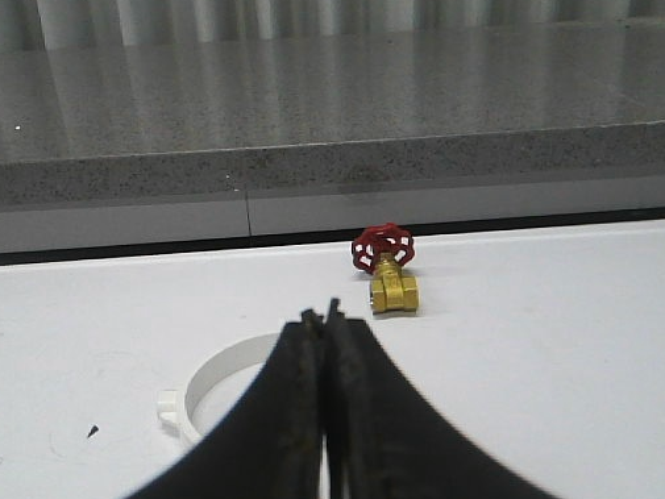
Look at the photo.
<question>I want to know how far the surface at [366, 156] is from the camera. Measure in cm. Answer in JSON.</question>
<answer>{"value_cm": 56.8}</answer>
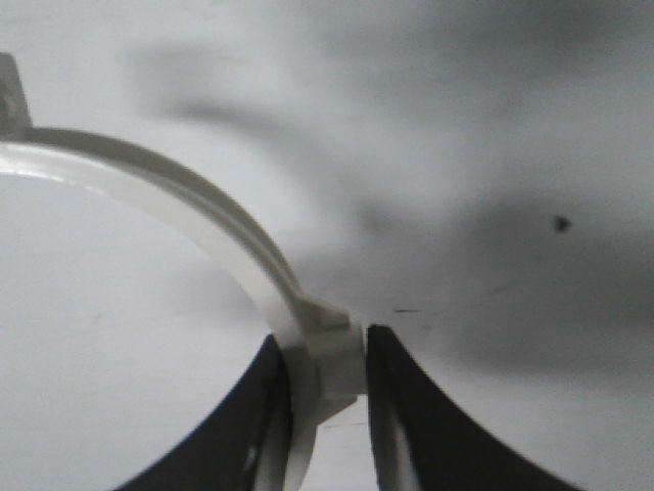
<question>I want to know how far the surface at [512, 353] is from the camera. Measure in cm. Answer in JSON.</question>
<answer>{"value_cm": 17.4}</answer>
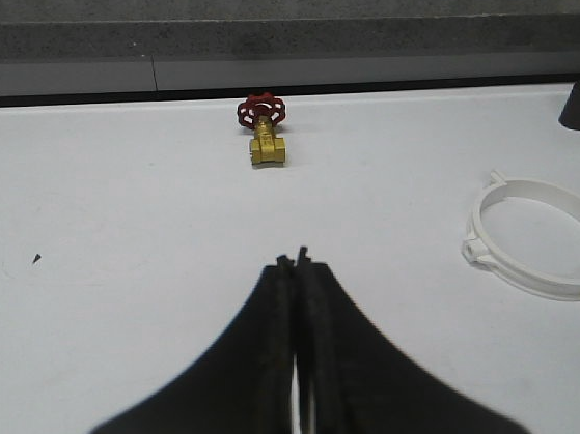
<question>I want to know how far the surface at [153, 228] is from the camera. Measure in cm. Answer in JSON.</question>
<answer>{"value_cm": 44.4}</answer>
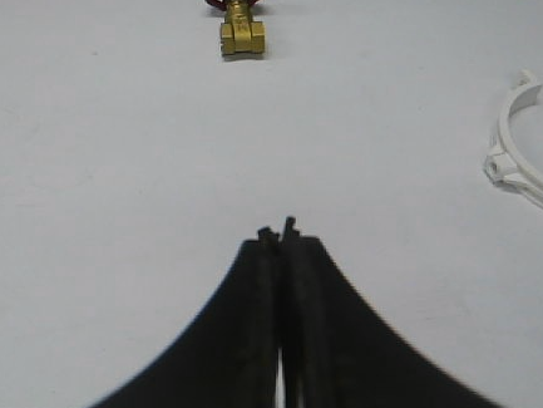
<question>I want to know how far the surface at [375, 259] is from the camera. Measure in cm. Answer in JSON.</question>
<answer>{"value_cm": 37.3}</answer>
